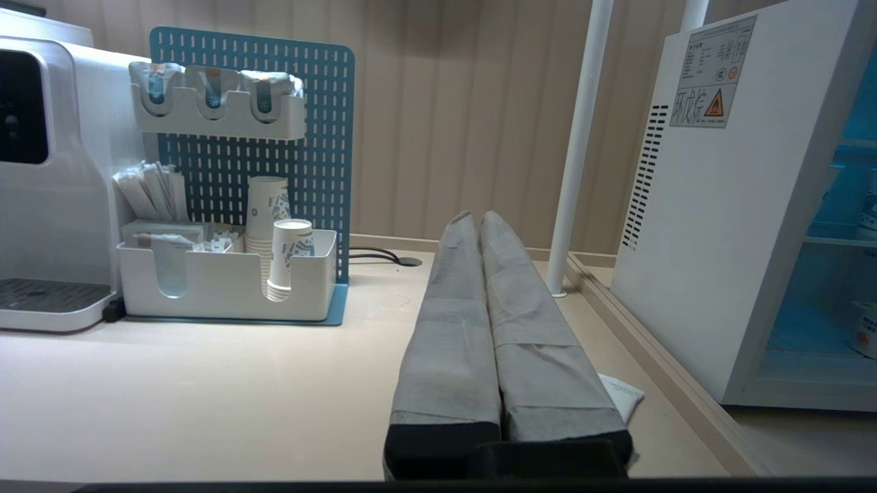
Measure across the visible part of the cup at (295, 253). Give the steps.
Actual size ≈ 5.5 cm
Edge pixels: (272, 251), (313, 255)
Apparent size = √((313 - 272)² + (255 - 251)²) = 41 px
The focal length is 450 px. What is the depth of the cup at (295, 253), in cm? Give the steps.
Depth = focal length × actual size / apparent size = 450 × 5.5 / 41 = 60.4 cm
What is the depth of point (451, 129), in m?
0.96
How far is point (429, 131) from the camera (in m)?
0.96
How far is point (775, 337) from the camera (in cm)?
61.9
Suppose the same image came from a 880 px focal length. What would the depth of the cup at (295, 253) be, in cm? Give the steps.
Depth = focal length × actual size / apparent size = 880 × 5.5 / 41 = 118.0 cm
